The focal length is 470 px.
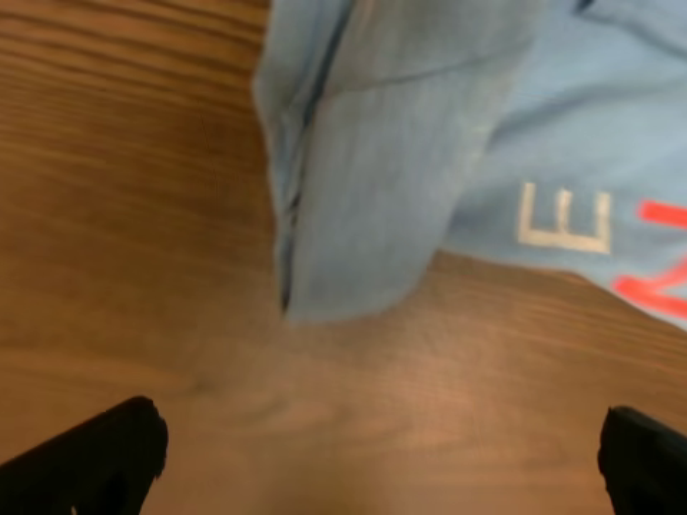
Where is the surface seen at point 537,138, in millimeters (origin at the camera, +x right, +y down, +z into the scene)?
(70, -43, 163)

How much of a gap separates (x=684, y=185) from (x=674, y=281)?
0.04 meters

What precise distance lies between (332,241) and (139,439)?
0.11 meters

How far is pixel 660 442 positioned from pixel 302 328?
155 mm

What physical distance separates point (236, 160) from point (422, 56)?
0.259ft

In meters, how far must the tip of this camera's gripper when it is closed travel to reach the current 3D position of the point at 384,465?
0.16

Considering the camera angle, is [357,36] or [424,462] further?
[424,462]

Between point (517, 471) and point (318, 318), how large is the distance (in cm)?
13.2

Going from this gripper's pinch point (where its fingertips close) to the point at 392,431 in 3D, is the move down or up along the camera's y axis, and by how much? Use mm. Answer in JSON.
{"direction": "down", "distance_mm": 53}

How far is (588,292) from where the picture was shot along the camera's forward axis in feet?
0.61

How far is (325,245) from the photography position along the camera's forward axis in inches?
7.54

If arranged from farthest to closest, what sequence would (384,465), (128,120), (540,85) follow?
1. (384,465)
2. (128,120)
3. (540,85)

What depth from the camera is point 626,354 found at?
195 mm

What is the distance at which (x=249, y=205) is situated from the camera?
189 millimetres

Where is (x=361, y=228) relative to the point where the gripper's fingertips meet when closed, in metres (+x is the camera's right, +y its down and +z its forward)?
(0.001, -0.046, 0.092)

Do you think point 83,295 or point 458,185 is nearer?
point 458,185

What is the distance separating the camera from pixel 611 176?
16.5cm

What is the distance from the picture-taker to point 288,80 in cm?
16.7

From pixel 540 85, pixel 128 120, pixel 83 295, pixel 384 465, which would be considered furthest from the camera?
pixel 384 465

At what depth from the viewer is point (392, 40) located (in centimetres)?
15.7

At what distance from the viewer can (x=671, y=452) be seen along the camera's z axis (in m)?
0.07

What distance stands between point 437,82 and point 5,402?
0.26m

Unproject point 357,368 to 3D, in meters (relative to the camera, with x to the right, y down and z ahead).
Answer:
(0.007, 0.051, 0.216)

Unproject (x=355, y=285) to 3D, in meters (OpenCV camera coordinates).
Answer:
(0.005, 0.012, 0.198)

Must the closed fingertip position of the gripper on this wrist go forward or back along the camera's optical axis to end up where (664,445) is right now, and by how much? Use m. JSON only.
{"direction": "back", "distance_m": 0.024}

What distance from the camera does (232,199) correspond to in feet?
0.62
